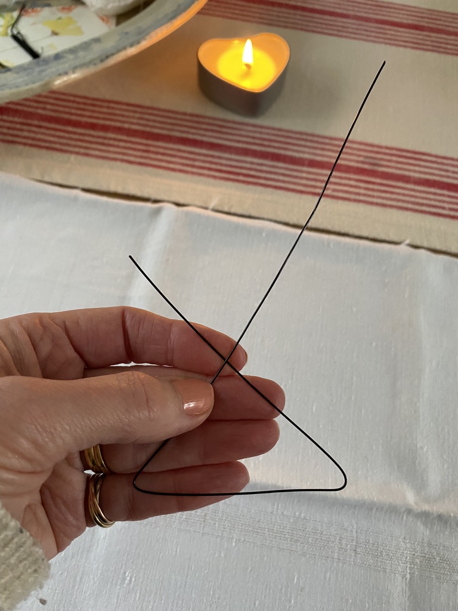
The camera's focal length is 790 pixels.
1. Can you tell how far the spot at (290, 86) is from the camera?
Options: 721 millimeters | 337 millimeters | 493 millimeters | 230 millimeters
337 millimeters
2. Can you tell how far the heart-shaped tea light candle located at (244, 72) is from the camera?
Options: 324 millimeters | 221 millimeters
324 millimeters
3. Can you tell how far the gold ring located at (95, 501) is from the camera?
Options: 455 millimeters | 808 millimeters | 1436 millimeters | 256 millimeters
256 millimeters
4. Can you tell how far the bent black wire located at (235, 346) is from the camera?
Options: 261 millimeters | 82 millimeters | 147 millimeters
261 millimeters
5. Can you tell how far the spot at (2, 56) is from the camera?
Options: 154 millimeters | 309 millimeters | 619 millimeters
309 millimeters
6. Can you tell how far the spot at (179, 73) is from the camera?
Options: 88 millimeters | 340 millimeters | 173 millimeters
340 millimeters
